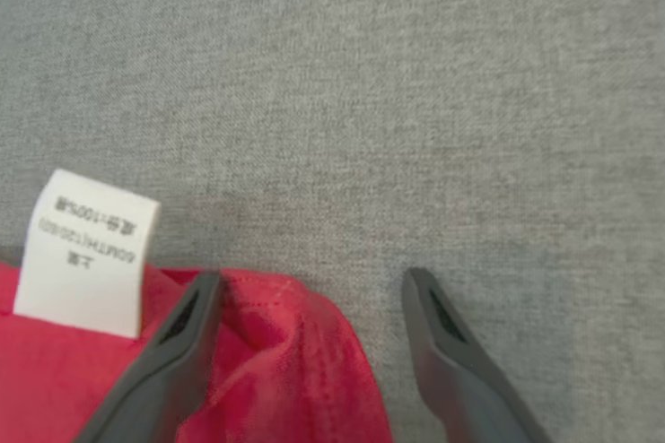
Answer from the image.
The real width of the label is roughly 0.9 inches.
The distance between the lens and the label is 3.3 inches.
